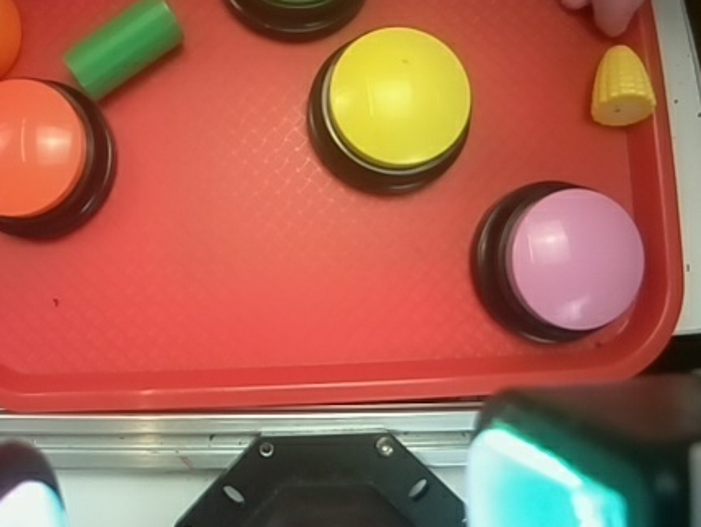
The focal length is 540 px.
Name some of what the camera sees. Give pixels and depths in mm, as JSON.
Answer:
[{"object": "yellow button", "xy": [396, 103], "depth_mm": 306}, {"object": "red tray", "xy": [252, 327], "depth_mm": 320}, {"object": "toy corn", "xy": [623, 85], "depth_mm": 340}, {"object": "small dark green cylinder", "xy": [124, 44], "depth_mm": 300}, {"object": "orange button", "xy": [28, 152], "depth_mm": 273}, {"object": "pink button", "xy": [571, 257], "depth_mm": 317}]

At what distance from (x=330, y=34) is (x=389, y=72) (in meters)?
0.061

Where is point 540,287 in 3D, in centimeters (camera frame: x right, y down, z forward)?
(10.7, 1.3, 31.5)

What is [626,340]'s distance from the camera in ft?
1.121

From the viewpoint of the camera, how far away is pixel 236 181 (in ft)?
1.072

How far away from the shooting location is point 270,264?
1.068ft

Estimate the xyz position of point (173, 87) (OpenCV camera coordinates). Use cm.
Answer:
(-10.9, -11.1, 32.6)

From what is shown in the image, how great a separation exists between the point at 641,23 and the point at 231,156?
0.275 metres

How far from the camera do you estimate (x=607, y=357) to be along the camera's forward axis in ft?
1.112

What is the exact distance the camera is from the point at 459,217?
13.59 inches

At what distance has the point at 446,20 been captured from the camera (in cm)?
35.6

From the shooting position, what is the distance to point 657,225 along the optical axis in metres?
0.350

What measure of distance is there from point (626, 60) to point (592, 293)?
149 millimetres

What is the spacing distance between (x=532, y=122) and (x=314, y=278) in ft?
0.563

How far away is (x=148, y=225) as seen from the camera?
316mm
